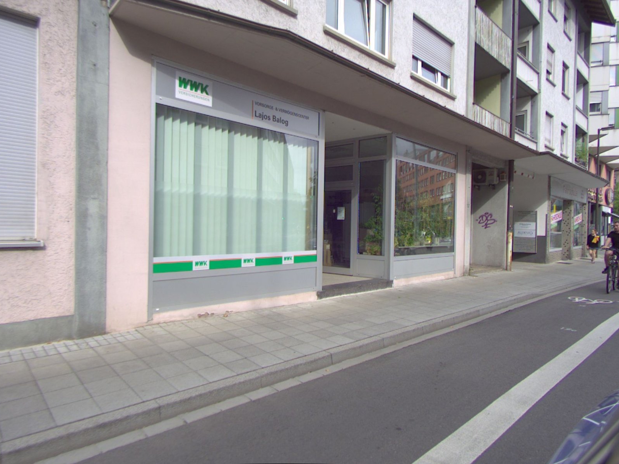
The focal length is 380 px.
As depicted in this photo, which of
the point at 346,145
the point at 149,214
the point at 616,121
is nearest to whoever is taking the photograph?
the point at 149,214

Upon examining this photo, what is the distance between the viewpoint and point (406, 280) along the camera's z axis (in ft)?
30.2

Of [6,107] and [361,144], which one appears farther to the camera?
[361,144]

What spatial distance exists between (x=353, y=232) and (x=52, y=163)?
6619 mm

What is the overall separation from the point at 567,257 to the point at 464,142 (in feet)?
39.6

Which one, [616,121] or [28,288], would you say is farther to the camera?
[616,121]

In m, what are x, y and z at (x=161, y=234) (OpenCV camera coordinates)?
(-2.00, 0.03, 5.08)

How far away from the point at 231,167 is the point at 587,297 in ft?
27.9

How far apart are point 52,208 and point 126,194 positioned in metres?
0.82

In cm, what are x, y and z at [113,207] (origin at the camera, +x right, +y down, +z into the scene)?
(-238, -29, 454)

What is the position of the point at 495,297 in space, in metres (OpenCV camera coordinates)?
(3.75, 1.29, 8.03)

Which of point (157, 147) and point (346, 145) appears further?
point (346, 145)

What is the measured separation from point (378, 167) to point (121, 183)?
795 centimetres

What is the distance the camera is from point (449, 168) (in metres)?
10.7

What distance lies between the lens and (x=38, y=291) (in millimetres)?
4029

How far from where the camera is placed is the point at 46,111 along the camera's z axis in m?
4.05

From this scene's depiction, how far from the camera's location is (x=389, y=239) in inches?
348

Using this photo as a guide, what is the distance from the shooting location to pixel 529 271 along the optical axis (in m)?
13.3

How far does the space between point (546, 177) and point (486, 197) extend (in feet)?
16.6

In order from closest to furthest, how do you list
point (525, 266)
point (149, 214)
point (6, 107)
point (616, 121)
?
point (6, 107), point (149, 214), point (525, 266), point (616, 121)

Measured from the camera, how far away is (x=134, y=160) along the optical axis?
4.71m

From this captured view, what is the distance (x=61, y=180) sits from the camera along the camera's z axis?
418 centimetres

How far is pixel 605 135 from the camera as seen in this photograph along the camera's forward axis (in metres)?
26.6
